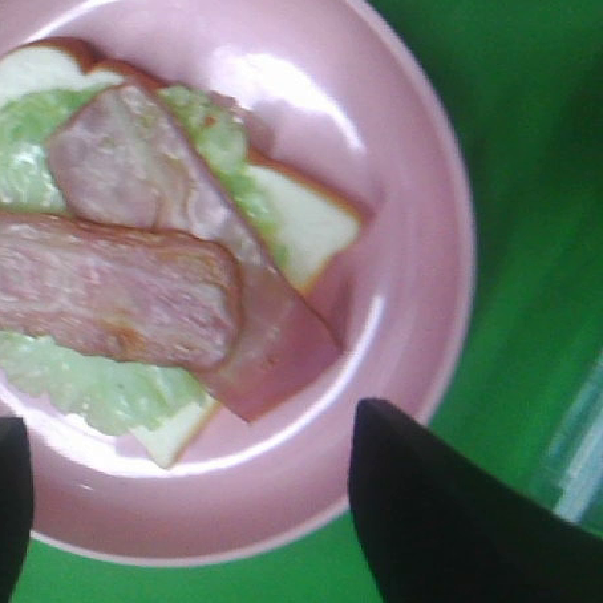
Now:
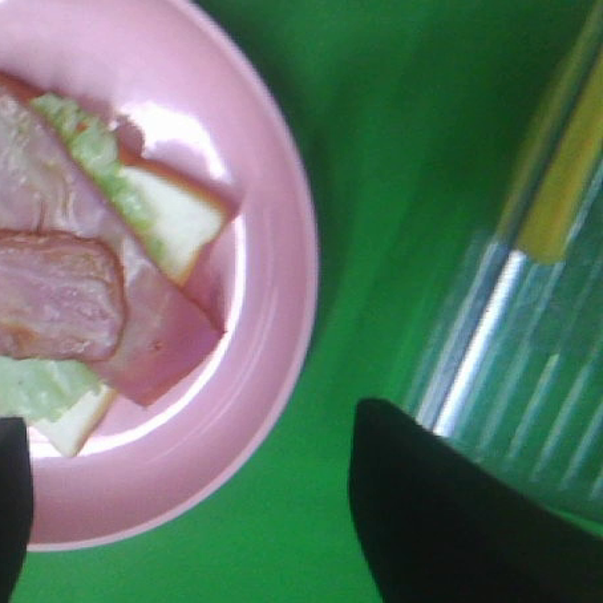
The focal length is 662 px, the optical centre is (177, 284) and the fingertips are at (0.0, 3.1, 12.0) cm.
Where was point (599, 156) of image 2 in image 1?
out of view
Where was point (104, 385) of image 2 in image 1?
[209, 397]
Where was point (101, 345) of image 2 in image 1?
[211, 354]
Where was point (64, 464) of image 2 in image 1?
[158, 475]
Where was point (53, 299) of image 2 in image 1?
[164, 302]
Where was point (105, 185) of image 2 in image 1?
[230, 184]
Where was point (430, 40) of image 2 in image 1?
out of view
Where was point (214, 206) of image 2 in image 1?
[349, 213]
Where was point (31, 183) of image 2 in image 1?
[150, 179]
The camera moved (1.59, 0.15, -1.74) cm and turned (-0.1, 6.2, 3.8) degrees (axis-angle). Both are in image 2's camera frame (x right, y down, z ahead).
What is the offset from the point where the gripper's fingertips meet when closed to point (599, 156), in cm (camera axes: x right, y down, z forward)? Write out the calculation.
Match in image 1: out of view, so can't triangulate
Estimated depth ≈ 15.2 cm
Right of the camera = (x - centre x) * depth / focal length = (599 - 177) * 15.2 / 662 = 9.7 cm
Down from the camera = (y - centre y) * depth / focal length = (156 - 284) * 15.2 / 662 = -2.9 cm
Offset = (right, down, depth) - fingertips = (9.7, -2.9, 15.2) - (0.0, 3.1, 12.0) = (9.7, -6.0, 3.2) cm
Between the fingers? no
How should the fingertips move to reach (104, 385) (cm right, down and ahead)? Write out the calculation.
Match in image 1: (209, 397)
Lens distortion: small
With the camera's turn undone = (209, 397) rotated by (0.1, -6.2, -3.8) degrees = (145, 396)
Parallax in x = 145 - 104 = 41 px
Pixels from centre = 145 - 177 = -32 px
Depth = (focal length * move right - pixels from centre * move ahead) / parallax = (662 * 1.59 - (-32) * (-1.74)) / 41 = (1052.58 - 55.68) / 41 = 996.9 / 41 = 24.3 cm
Right of the camera = (x - centre x) * depth / focal length = (104 - 177) * 24.3 / 662 = -2.7 cm
Down from the camera = (y - centre y) * depth / focal length = (385 - 284) * 24.3 / 662 = 3.7 cm
Offset = (right, down, depth) - fingertips = (-2.7, 3.7, 24.3) - (0.0, 3.1, 12.0) = (-2.7, 0.6, 12.3) cm
Between the fingers? no
